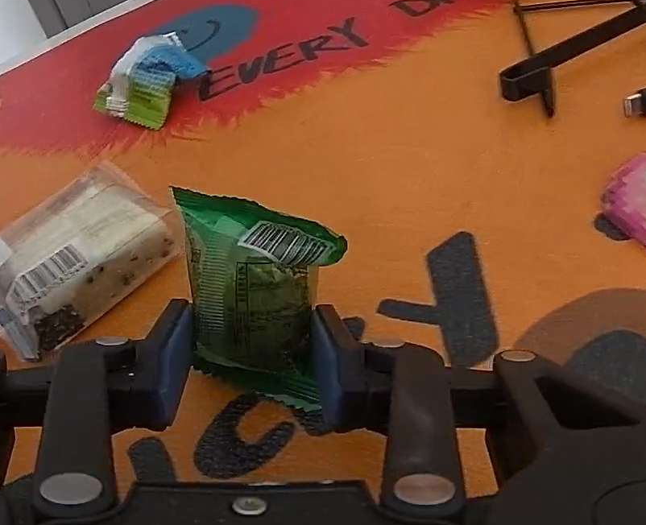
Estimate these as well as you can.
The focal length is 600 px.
Input: Can you tell me which is farther away, point 603,373 or point 421,325?
Output: Point 421,325, it's more distant.
Input: Find the distance between point 603,373 and point 111,194. [centimeters]
Output: It's about 16.7 centimeters.
Input: What is the depth value of point 111,194 (centimeters)?
Output: It's about 20.2 centimeters away.
